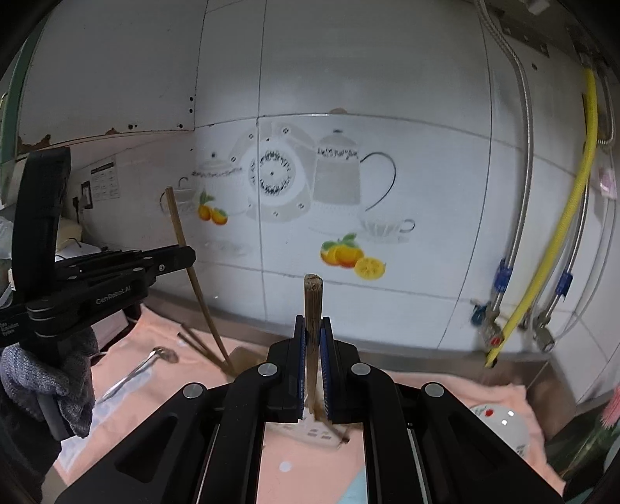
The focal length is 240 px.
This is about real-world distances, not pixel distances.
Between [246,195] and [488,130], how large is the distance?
0.372 metres

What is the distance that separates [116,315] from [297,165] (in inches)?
23.68

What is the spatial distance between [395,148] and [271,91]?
0.192 metres

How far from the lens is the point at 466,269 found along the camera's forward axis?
30.6cm

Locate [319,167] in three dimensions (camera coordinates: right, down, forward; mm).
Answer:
(12, -115, 314)

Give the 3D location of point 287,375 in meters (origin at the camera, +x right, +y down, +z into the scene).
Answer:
(-0.008, 0.044, 0.077)

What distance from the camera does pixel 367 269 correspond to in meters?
0.352

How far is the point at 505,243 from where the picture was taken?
272 mm

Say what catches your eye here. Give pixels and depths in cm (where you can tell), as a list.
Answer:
- darker chopstick (312, 299)
- peach towel (472, 391): 32.3 cm
- small white dish (501, 423)
- yellow hose (561, 236)
- metal spoon (168, 355): 43.6 cm

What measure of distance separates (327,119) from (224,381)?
1.645 feet

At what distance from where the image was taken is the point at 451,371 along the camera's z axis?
34.9cm

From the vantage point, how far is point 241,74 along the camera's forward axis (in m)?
0.283

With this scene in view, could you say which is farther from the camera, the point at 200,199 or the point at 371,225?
the point at 200,199

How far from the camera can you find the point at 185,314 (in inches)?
18.74

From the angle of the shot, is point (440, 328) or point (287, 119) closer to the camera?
point (287, 119)

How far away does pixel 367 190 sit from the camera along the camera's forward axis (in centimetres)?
30.8

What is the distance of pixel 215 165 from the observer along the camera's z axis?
35.2cm
